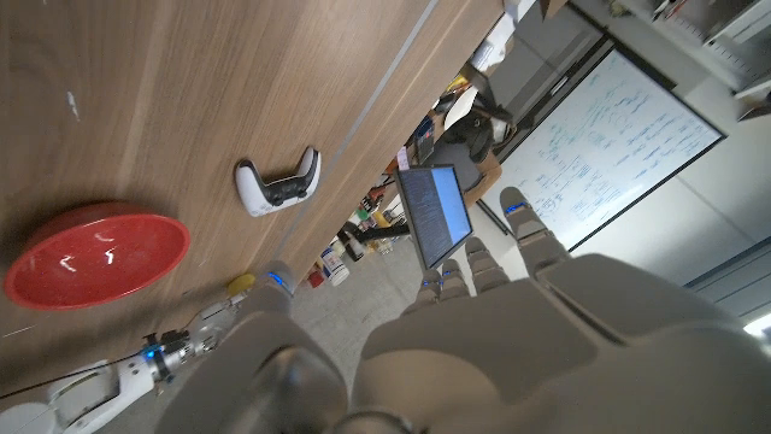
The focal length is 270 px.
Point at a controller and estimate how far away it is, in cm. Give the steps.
Pixel: (278, 186)
Edges: (238, 190), (319, 174)
Size in the image = sqrt((319 - 238)^2 + (190 - 174)^2) = 83 px
True size ≈ 14.8 cm
Depth = focal length * true size / size in the image = 270 * 14.8 / 83 = 48.1 cm
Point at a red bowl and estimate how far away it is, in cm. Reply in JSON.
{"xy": [95, 256], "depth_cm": 36.2}
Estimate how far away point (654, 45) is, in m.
1.687
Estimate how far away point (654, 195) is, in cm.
186.2
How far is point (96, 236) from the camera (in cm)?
35.1
